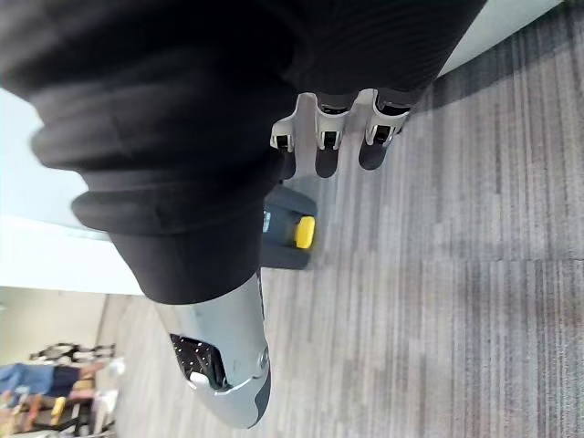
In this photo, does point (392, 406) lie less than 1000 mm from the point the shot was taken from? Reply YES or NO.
YES.

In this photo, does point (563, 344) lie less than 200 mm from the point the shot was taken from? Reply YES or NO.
NO.

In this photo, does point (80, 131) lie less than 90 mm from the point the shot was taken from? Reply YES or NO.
YES.

